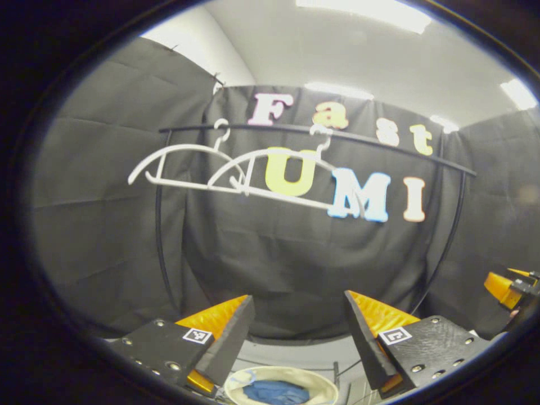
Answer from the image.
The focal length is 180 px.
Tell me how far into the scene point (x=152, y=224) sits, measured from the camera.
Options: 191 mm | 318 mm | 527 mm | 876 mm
876 mm
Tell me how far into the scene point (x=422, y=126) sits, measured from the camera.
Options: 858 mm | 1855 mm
858 mm
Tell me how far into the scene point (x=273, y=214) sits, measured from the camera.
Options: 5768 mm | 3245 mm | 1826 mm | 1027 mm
1027 mm
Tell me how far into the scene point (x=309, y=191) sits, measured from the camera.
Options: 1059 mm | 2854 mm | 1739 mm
1059 mm
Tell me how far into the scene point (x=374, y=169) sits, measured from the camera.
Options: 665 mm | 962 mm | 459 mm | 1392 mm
962 mm
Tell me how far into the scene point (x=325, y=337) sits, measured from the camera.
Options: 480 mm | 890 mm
890 mm
